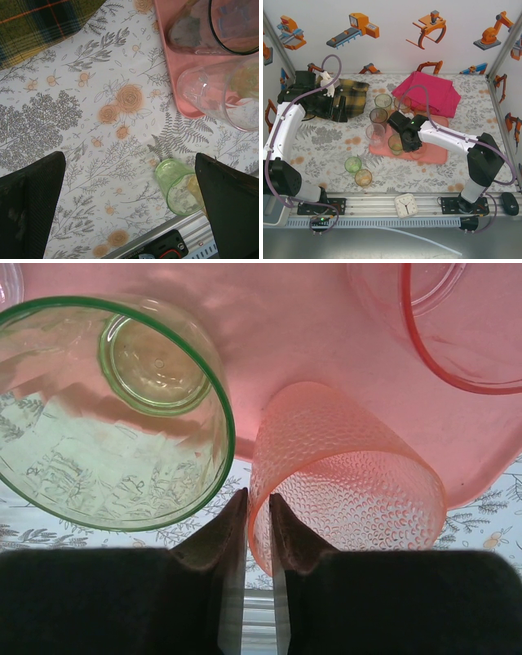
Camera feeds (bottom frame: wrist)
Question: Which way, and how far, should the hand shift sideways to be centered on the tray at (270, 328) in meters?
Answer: 0.006 m right.

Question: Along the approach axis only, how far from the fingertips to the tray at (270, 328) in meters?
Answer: 0.085 m.

